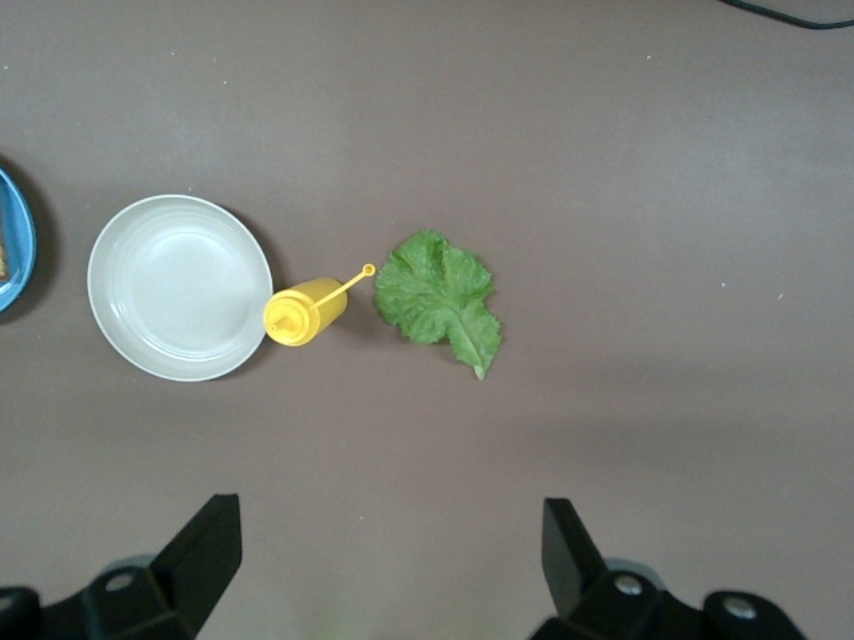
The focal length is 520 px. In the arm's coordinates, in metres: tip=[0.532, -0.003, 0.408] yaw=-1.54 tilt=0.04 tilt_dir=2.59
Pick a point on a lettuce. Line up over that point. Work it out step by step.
Lettuce: at (439, 300)
Where the gripper would land: (424, 324)
Offset right in the image ≈ 0.017 m
Offset up in the image ≈ 0.023 m
Image right, in the arm's axes = (cos(yaw), sin(yaw)) = (cos(-1.54), sin(-1.54)) = (0.031, -1.000)
Image up, in the arm's axes = (-sin(yaw), cos(yaw)) = (1.000, 0.031)
Move = offset right × image right + offset up × image up = 0.017 × (0.031, -1.000) + 0.023 × (1.000, 0.031) = (0.024, -0.016) m
Target = tip + move = (0.532, -0.003) + (0.024, -0.016) = (0.556, -0.019) m
Distance to move = √(0.024² + (-0.016)²) = 0.029 m
Already lined up (within 0.02 m)? 0.029 ≥ 0.02, so no
